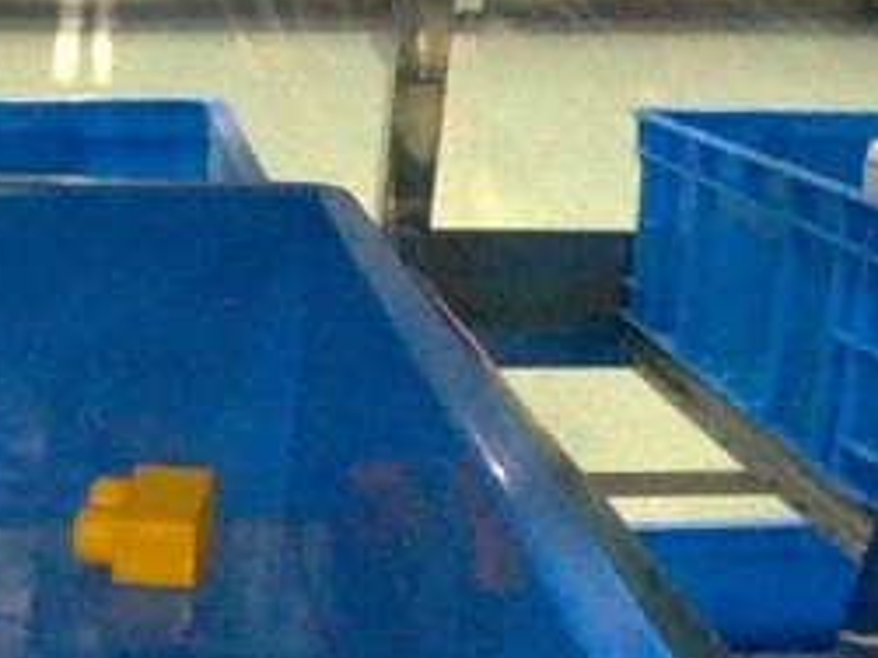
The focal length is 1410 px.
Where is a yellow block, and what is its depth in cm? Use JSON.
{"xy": [141, 526], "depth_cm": 62.5}
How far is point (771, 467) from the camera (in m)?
0.883
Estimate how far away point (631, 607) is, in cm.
30.2
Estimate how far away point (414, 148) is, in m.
1.063
